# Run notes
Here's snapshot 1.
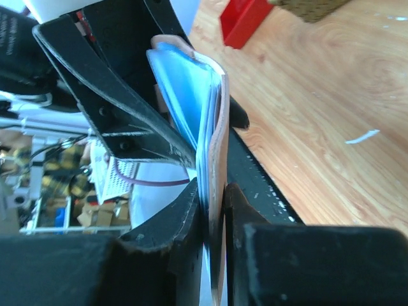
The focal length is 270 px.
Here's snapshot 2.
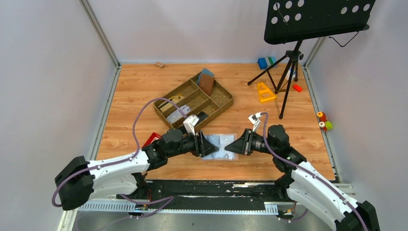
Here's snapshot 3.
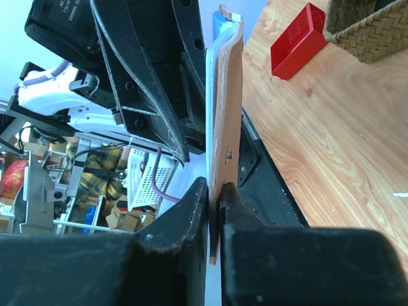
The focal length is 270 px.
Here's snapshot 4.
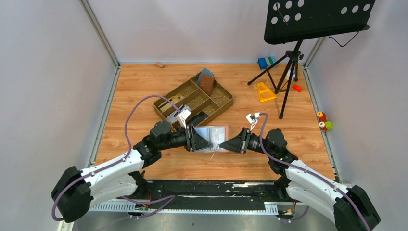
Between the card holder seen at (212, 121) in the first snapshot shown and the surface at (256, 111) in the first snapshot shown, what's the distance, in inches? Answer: 12 inches.
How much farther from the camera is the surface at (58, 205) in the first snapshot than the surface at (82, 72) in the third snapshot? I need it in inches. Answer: 149 inches.
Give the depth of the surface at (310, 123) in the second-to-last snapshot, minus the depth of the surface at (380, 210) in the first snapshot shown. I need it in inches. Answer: 6 inches.
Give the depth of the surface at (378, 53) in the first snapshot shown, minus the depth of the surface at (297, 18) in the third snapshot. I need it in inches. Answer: -7 inches.
